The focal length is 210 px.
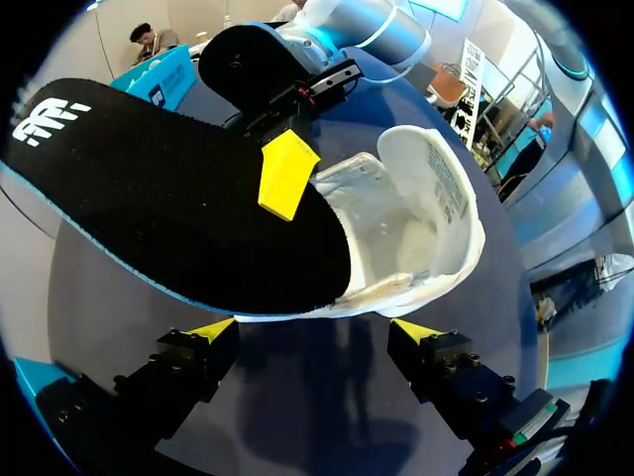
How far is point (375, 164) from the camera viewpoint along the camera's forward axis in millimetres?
126

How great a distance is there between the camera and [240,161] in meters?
0.086

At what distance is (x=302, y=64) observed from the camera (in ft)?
0.377

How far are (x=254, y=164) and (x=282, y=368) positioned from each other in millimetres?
176

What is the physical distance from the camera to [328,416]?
0.154 meters

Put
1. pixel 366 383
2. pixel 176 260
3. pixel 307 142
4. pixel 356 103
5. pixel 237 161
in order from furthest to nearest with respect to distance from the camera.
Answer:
pixel 356 103 > pixel 366 383 > pixel 307 142 > pixel 237 161 > pixel 176 260

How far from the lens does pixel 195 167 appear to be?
0.069 metres

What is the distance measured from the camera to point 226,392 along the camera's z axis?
0.511ft

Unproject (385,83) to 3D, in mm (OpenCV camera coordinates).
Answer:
(193, -433, 425)

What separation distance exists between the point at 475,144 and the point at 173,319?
2.697 meters

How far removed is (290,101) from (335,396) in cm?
24.9

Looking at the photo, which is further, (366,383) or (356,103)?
(356,103)

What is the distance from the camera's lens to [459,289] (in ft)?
0.701

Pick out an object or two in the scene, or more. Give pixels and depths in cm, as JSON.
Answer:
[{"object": "insole", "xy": [169, 198], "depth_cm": 5.9}]

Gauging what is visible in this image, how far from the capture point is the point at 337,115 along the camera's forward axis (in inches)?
12.94

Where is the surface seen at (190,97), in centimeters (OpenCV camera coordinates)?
(-30.7, -35.9, 35.5)

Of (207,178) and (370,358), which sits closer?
(207,178)

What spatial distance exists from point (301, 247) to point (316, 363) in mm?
135
